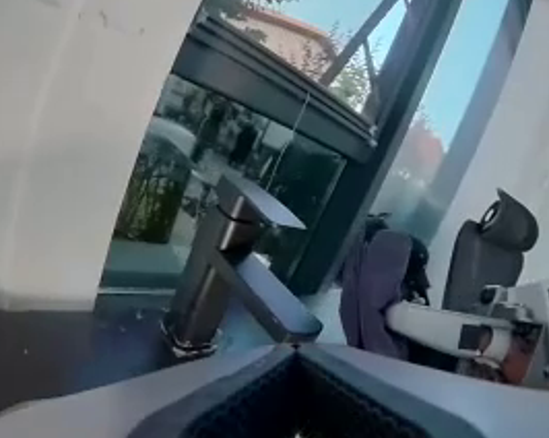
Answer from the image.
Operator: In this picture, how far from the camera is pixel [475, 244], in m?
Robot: 0.879 metres.
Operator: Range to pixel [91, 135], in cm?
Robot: 25.4 centimetres.
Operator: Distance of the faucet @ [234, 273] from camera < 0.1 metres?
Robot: No.
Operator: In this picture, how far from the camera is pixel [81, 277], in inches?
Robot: 12.1 inches.
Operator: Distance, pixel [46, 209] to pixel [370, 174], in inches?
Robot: 35.9 inches.
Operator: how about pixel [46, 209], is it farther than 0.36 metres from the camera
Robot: No.
